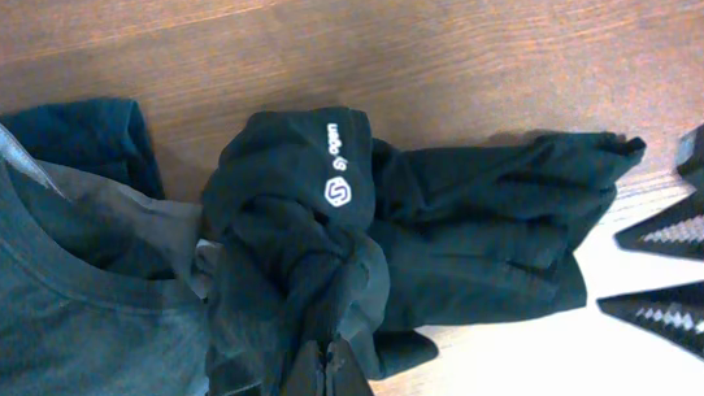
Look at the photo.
### Which of these two is further from the camera: the surface at 665,348, the surface at 21,335?
The surface at 665,348.

### Which of these two is further from the camera: the surface at 79,21, the surface at 605,101?
The surface at 605,101.

### Which of these two is further from the camera: the surface at 120,316, the surface at 61,117?
The surface at 61,117.

### Based on this photo, what's the distance between the surface at 665,348 and the surface at 120,316?
18.6 inches.

### I'm checking: the surface at 125,358 further than 20 inches from the camera?
No.

